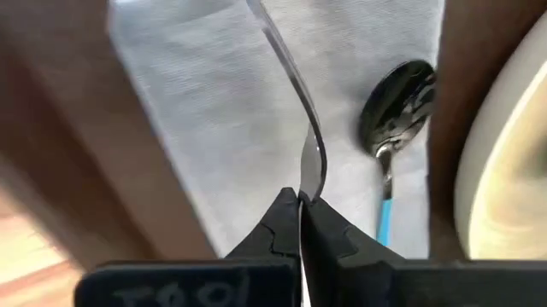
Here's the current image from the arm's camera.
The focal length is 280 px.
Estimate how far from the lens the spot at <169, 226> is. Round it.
around 13 cm
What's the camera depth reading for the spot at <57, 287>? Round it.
around 13 cm
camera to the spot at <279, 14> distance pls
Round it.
around 10 cm
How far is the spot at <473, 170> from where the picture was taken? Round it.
around 14 cm
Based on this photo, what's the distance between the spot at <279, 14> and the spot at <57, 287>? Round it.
around 16 cm
